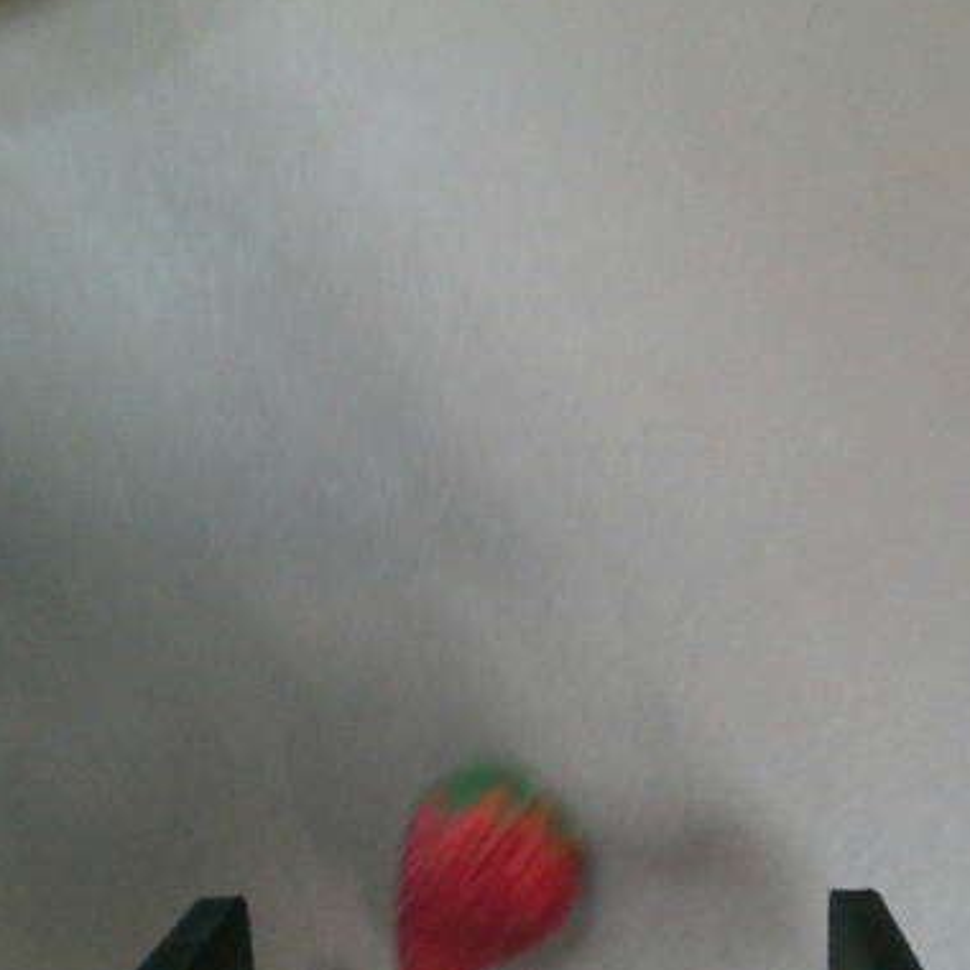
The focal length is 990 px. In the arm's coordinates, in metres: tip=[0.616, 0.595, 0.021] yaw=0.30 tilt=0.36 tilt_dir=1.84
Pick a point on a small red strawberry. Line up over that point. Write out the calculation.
Small red strawberry: at (488, 876)
Where the gripper would land: (547, 914)
Error right in the image: about -0.009 m
Error up in the image: about 0.007 m
Image right, in the arm's axes = (cos(yaw), sin(yaw)) = (cos(0.30), sin(0.30)) = (0.955, 0.296)
Image up, in the arm's axes = (-sin(yaw), cos(yaw)) = (-0.296, 0.955)
Move = error right * image right + error up * image up = -0.009 * (0.955, 0.296) + 0.007 * (-0.296, 0.955) = (-0.011, 0.004) m
Goal = tip + move = (0.616, 0.595) + (-0.011, 0.004) = (0.605, 0.599) m
Length of the move = sqrt((-0.011)^2 + 0.004^2) = 0.012 m
Lined up before the move (within 0.02 m)? 0.012 < 0.02, so yes
